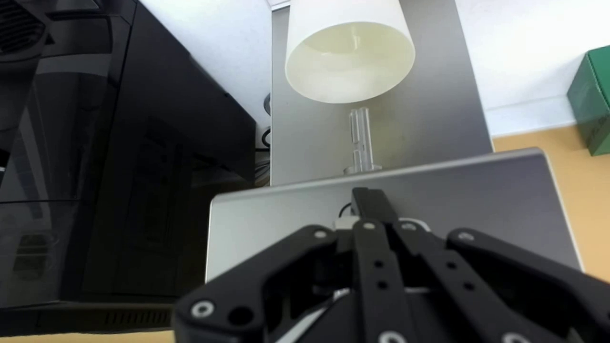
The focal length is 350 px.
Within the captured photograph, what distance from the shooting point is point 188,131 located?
1.410 ft

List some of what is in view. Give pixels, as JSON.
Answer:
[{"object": "clear spout", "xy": [363, 138]}]

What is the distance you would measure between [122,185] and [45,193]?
5.7cm

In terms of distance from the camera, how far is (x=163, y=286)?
353 millimetres

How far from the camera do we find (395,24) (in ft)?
0.688

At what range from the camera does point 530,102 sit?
1.952 feet

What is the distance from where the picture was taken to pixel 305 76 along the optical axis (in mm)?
260

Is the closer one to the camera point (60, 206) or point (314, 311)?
point (314, 311)

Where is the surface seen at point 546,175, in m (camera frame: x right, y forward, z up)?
(0.108, 0.158, -0.001)

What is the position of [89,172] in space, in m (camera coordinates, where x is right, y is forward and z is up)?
(-0.181, 0.292, 0.001)

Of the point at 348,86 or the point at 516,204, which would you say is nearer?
the point at 516,204

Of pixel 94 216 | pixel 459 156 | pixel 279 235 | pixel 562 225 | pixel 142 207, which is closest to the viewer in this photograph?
pixel 562 225

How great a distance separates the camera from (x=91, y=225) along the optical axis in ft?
0.930

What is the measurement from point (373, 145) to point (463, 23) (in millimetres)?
251

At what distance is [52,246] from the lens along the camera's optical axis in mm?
265

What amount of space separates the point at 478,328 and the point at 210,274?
15.7cm

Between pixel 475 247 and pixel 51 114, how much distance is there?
351 millimetres

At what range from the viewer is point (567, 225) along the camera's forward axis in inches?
5.88
